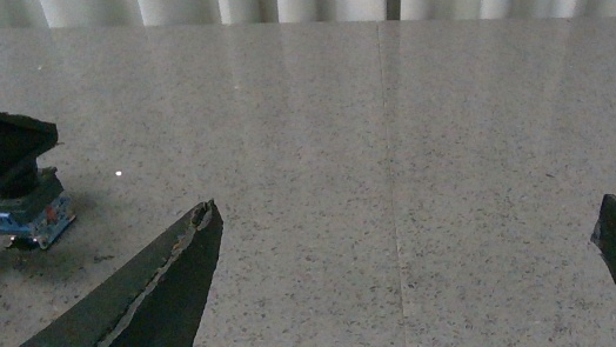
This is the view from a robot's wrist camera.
1. What is the full left/right, up/down, forward/back move of the jaws toward the blue-grey block at (x=28, y=214), in cm? Format: JSON Use signs: + is right and up and forward.
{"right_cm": -20.5, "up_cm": -12.4, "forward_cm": 13.1}
